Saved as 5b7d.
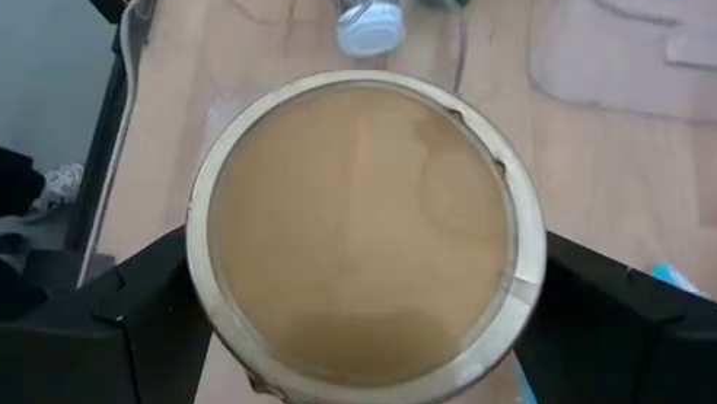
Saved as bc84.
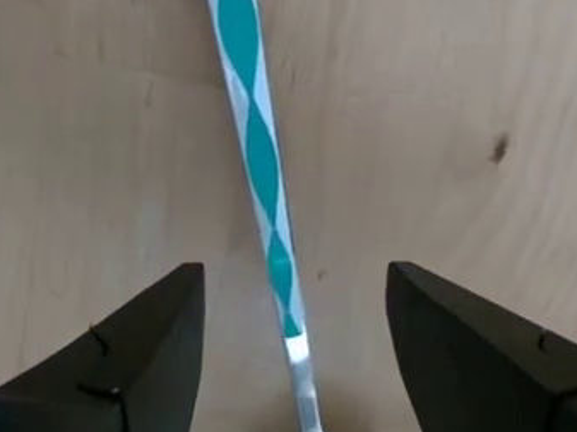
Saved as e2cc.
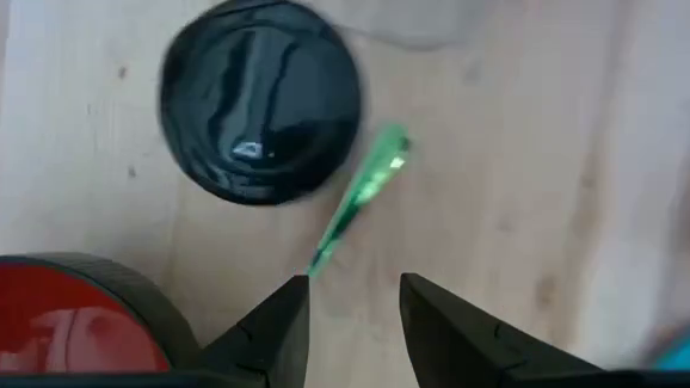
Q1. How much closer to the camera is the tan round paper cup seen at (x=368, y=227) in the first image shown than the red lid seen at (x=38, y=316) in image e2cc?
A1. 6.7 centimetres

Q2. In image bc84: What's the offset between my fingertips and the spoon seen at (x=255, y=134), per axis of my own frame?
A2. 0.7 centimetres to the left / 2.5 centimetres up / 1.8 centimetres forward

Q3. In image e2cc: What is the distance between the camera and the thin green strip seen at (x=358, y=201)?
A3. about 18.3 centimetres

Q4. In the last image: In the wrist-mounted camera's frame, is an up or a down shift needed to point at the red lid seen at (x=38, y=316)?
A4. down

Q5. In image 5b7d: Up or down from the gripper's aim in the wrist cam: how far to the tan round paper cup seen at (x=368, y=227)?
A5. 1.6 centimetres up

